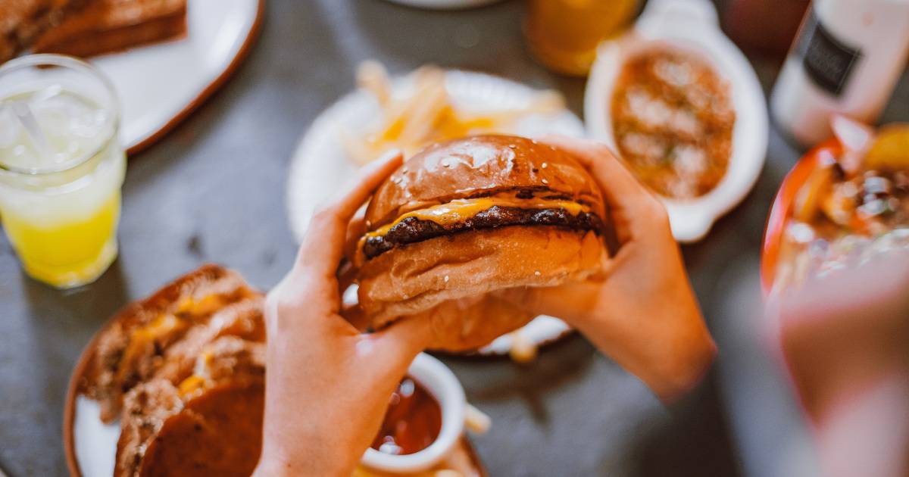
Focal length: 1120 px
Which one is closer to the lens, the beef patty at (477, 223) or the ceramic plate at (363, 113), in this image?
the beef patty
If you measured straight from pixel (542, 53) to the bottom bun at (473, 276) with a ruler, what would you get?
around 37.1 cm
Distance from the ceramic plate at (363, 113) to the sandwich with cheese at (476, 235)?
around 28.7 cm
Which is further off, pixel (542, 53) or the sandwich with cheese at (476, 235)?
pixel (542, 53)
